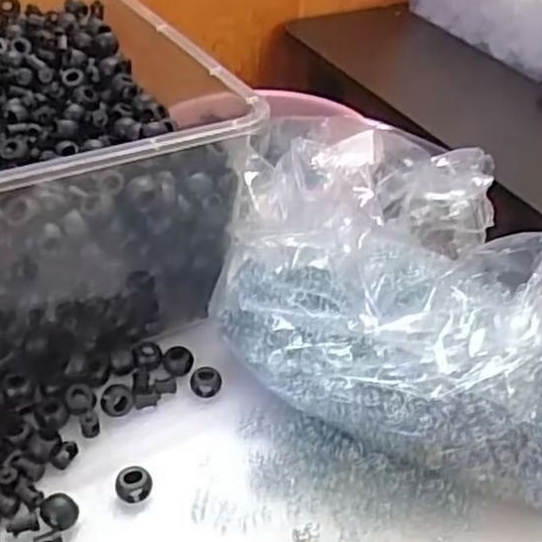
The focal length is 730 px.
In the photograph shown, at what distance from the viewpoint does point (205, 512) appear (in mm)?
364

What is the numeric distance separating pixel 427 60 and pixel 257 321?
0.557m

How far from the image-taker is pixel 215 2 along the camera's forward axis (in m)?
0.836

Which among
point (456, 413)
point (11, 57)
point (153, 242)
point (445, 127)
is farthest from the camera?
point (445, 127)

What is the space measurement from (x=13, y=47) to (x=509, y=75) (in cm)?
53.1

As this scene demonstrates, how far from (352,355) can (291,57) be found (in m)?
0.615

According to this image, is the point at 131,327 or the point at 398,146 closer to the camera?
the point at 131,327

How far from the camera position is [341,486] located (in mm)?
371

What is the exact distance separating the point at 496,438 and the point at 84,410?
218 millimetres

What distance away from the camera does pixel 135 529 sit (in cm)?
36.1

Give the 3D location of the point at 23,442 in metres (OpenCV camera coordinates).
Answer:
(-0.126, 0.088, 0.382)

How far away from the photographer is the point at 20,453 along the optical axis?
381 millimetres

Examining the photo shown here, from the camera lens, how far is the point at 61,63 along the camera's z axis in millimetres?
521

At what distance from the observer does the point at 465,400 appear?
34.8 centimetres

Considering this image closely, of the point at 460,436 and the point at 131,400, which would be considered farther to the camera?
the point at 131,400

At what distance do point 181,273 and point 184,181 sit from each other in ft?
0.183

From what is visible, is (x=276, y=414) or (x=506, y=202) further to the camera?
(x=506, y=202)

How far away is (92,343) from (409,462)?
0.193 meters

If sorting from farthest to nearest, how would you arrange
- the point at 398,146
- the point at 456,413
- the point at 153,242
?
the point at 398,146, the point at 153,242, the point at 456,413

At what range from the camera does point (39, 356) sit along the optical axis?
0.420m

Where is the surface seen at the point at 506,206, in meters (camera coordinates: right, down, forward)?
(0.197, -0.053, 0.603)

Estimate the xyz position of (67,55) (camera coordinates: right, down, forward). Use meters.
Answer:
(-0.140, -0.149, 0.524)

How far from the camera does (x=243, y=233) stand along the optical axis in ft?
1.462
